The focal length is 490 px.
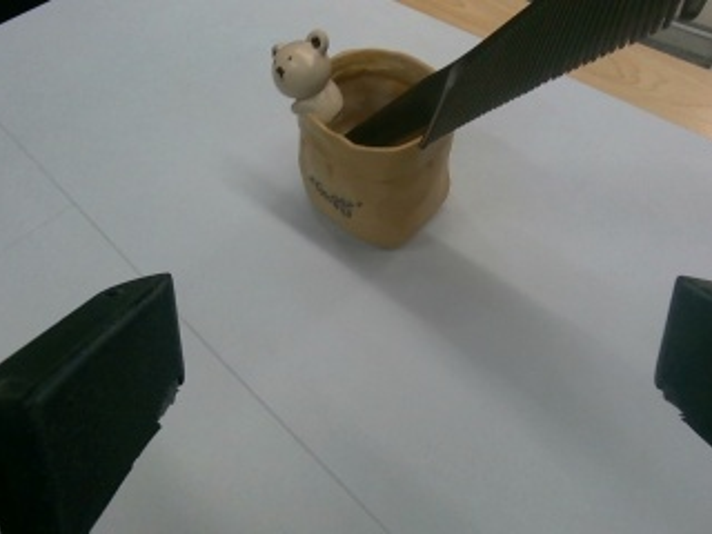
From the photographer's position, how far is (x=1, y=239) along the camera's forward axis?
305 mm

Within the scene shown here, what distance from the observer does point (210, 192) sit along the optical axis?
0.31 metres

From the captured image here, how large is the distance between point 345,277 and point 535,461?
13.0 cm

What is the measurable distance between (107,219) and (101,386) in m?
0.27

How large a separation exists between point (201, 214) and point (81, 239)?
2.91 inches

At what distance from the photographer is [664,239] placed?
0.26 meters

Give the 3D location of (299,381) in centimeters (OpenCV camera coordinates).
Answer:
(-2.7, 5.6, 23.8)

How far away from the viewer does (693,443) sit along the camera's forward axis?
0.674 ft

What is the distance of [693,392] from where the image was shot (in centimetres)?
8.2

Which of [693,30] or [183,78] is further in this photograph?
[693,30]

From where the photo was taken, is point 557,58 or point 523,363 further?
point 523,363

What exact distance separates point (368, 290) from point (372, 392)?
56 mm

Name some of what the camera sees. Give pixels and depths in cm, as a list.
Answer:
- cup (374, 190): 23.0 cm

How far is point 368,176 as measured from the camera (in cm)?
22.3

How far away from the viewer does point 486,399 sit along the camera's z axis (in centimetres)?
22.5

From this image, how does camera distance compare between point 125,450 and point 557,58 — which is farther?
point 557,58

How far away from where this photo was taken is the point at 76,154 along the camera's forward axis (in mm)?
340

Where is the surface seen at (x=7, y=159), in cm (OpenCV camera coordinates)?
(-24.2, -7.5, 34.3)
